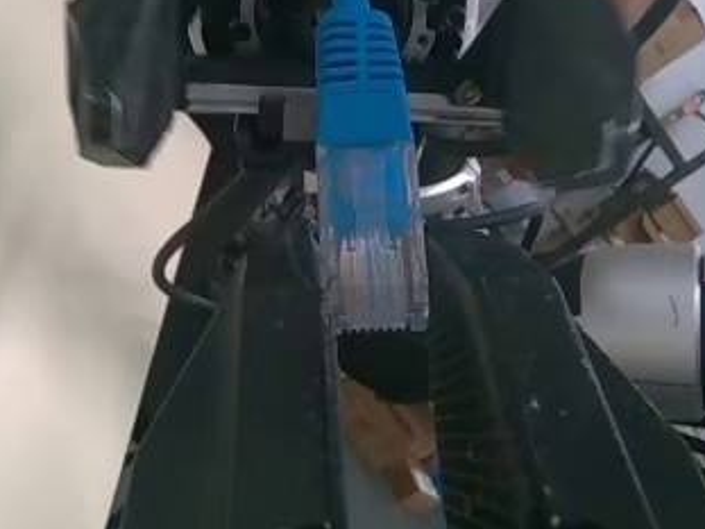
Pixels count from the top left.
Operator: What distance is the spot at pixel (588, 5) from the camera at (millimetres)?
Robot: Around 137 mm
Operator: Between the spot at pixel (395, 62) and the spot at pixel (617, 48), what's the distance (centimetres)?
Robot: Around 3.6 cm
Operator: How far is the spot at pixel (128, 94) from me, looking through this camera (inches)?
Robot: Around 5.0 in
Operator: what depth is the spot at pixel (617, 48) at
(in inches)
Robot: Around 4.9 in
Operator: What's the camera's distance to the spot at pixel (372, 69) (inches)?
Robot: Around 4.2 in
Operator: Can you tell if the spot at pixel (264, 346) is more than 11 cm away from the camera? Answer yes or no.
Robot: No
